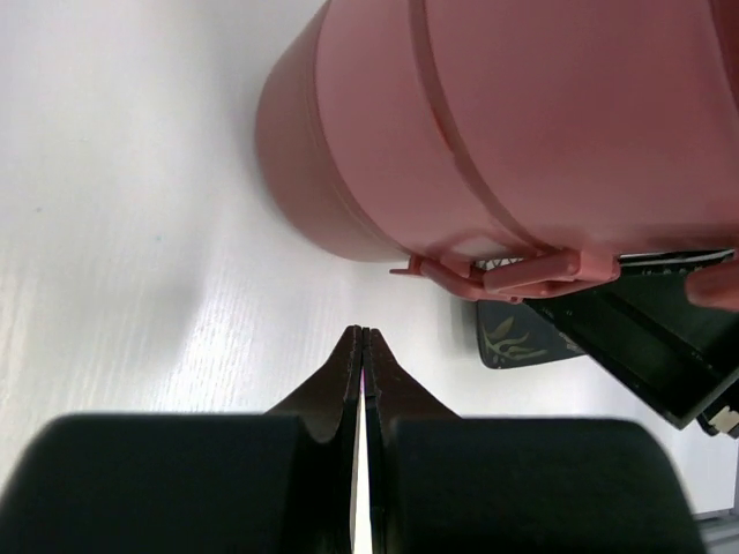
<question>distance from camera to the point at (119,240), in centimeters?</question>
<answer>About 23 cm.</answer>
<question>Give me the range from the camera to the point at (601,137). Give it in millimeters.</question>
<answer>Maybe 100 mm.</answer>
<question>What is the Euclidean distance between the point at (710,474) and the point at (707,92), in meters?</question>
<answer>roughly 0.70 m</answer>
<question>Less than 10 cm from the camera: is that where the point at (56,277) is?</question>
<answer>no</answer>
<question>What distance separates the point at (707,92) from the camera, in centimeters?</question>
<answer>It's roughly 8 cm from the lens.</answer>
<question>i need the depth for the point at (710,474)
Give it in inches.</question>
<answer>I'd estimate 23 in.</answer>
